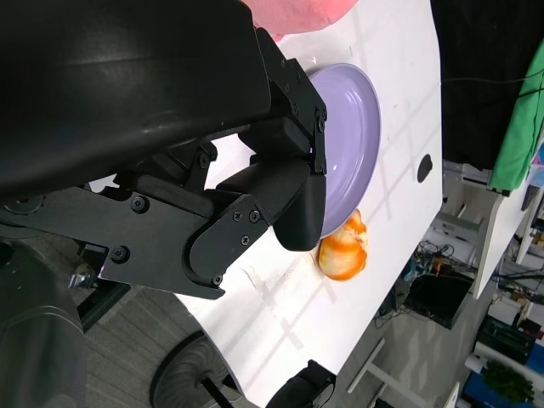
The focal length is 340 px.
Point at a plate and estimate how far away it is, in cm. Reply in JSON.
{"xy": [344, 87], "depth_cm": 41.3}
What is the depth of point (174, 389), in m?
1.25
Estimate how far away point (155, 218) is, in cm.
8.6
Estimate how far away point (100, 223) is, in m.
0.08
